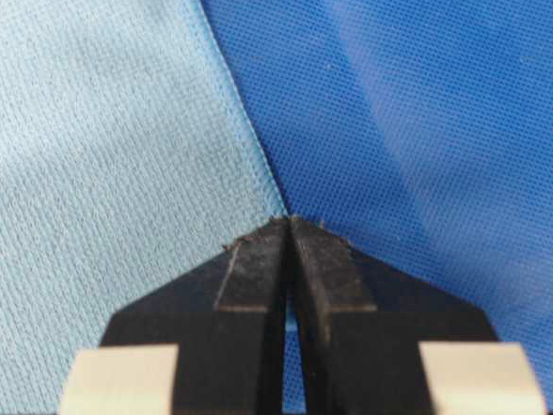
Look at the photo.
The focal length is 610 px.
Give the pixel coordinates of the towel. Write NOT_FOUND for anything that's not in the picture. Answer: 100,150
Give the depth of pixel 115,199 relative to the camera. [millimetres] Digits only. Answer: 164
